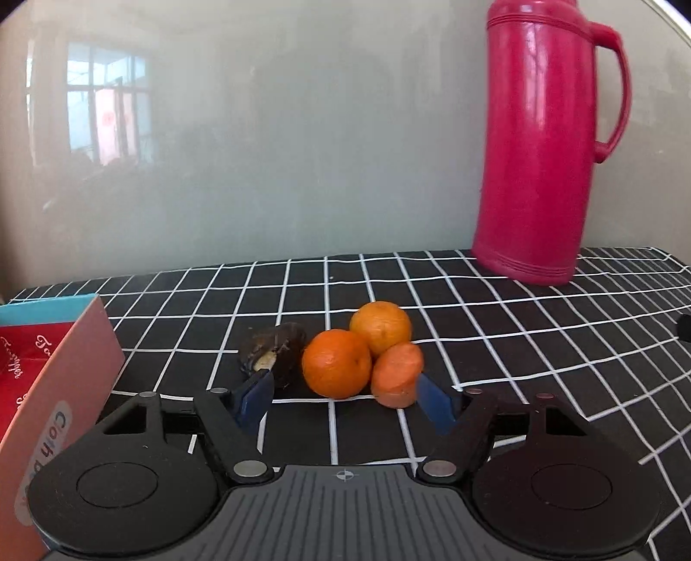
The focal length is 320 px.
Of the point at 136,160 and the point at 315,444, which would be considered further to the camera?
the point at 136,160

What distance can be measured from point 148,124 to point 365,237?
0.302 m

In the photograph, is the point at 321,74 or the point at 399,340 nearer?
the point at 399,340

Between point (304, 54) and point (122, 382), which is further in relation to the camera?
point (304, 54)

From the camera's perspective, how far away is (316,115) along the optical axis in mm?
311

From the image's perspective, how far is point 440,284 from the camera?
0.982ft

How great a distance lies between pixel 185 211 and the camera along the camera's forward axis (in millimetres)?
345

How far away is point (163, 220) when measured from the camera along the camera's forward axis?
0.346 meters

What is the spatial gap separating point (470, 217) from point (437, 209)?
4.8cm

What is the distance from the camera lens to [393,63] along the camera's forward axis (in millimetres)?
287

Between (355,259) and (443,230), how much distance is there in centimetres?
12.7

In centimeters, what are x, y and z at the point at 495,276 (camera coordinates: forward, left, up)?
(31.1, -15.6, 2.2)

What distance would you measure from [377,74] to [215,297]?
290 mm

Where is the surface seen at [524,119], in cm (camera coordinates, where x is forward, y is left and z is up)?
(23.8, -17.0, 16.9)

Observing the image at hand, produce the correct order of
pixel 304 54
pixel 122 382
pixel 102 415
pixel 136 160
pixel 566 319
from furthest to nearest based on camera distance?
pixel 136 160
pixel 304 54
pixel 566 319
pixel 122 382
pixel 102 415

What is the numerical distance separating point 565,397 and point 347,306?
0.183 metres

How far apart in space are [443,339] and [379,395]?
0.079 m

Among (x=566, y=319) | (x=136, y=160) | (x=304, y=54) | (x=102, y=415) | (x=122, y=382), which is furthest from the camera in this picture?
(x=136, y=160)

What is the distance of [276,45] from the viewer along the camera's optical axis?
0.870ft

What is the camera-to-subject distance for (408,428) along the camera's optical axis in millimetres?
162

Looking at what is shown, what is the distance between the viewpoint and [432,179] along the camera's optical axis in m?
0.356

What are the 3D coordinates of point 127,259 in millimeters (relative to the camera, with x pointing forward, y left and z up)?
(361, 294, 51)

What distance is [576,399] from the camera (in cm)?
16.5
